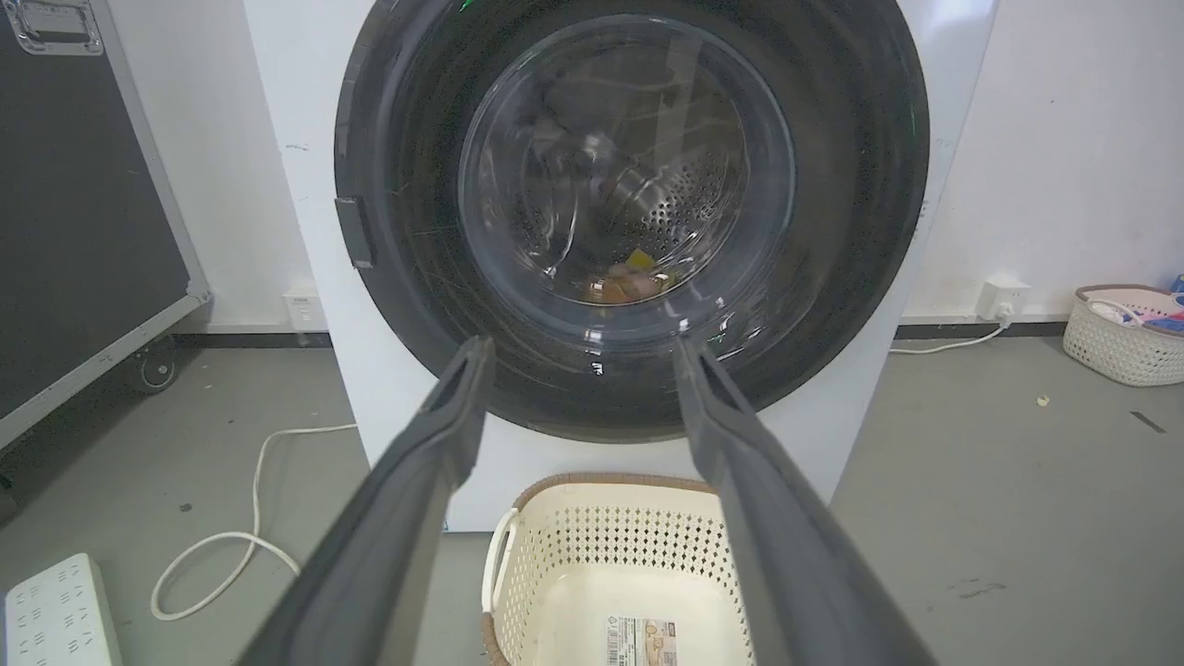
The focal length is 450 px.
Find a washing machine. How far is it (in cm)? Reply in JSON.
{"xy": [602, 177], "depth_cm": 43.4}
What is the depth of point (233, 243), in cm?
99.0
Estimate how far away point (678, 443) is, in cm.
55.1
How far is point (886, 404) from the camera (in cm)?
90.7
